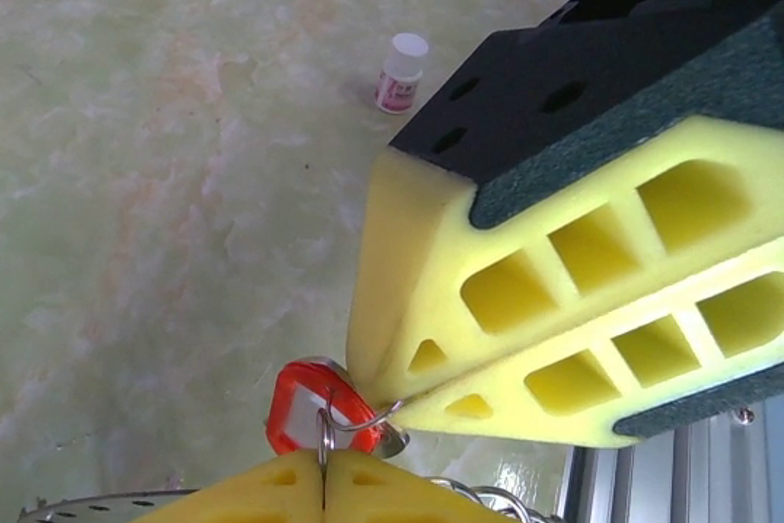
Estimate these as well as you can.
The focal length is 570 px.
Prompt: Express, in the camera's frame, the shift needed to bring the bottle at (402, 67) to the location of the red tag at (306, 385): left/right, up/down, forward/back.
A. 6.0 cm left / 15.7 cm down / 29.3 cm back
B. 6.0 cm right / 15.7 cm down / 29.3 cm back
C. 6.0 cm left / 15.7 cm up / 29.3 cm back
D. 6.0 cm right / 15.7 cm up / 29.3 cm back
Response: A

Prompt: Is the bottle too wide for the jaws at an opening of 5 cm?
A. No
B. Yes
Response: A

